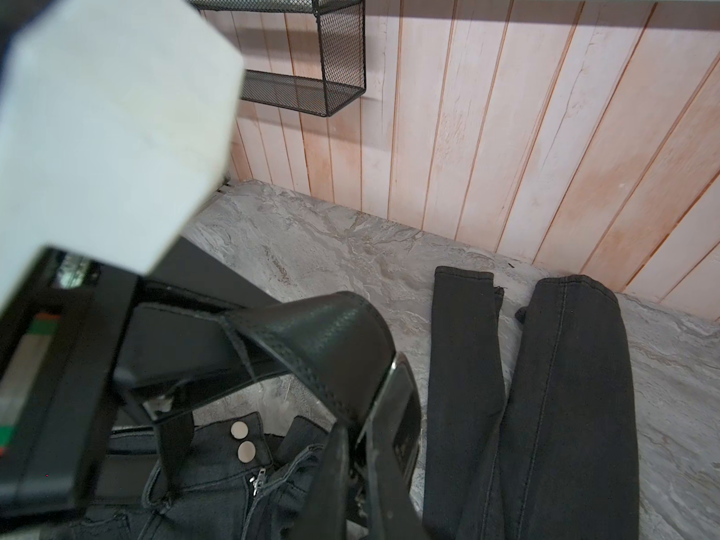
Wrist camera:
Determine whether point <672, 213> is located at a distance greater than 170mm from the camera. yes
Can you tell how far point <418, 360> is from the camera? Tell me briefly. Roughly 444mm from the viewpoint.
how far is it point <645, 371> to point <623, 55>
Tell me briefly. 376mm
